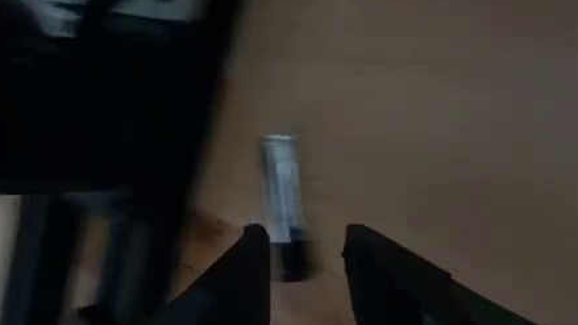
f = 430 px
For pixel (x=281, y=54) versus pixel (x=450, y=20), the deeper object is pixel (x=281, y=54).
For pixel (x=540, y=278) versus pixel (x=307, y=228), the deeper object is pixel (x=307, y=228).
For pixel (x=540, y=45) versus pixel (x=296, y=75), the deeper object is pixel (x=296, y=75).
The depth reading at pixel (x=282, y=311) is 5.2 inches.
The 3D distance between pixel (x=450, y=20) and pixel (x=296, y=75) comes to 1.8 inches.
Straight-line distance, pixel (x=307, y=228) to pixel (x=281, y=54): 2.1 inches.
